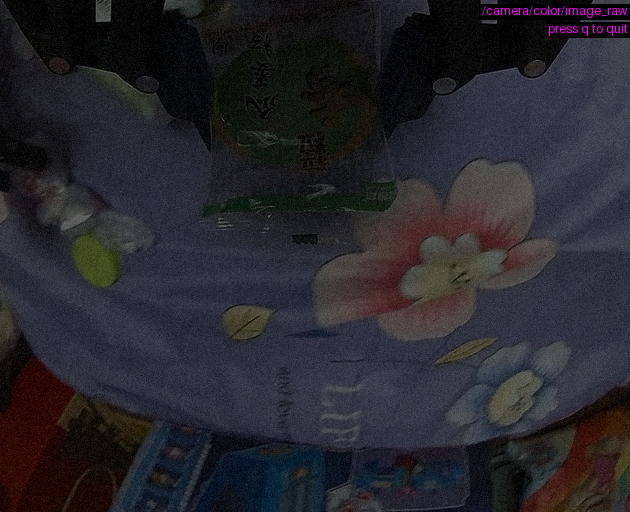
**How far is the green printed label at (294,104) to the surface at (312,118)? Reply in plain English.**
Close to 0.7 cm.

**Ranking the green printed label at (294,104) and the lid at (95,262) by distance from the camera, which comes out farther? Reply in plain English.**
Looks like the lid.

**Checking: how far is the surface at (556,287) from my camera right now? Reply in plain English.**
Its depth is about 19.8 cm.

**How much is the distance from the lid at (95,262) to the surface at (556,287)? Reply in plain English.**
Estimated: 39.4 cm.

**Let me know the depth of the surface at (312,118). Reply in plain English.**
It's roughly 9.1 cm from the lens.

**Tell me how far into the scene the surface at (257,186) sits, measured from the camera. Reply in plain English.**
Approximately 10.0 cm.

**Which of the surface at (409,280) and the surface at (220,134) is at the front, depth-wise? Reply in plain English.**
Should be the surface at (220,134).

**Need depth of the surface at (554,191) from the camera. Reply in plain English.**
15.1 cm from the camera.

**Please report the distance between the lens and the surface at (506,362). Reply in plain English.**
The surface at (506,362) sits about 25.1 cm away.

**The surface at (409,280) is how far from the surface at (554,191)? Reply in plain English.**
About 10.9 cm, straight-line.

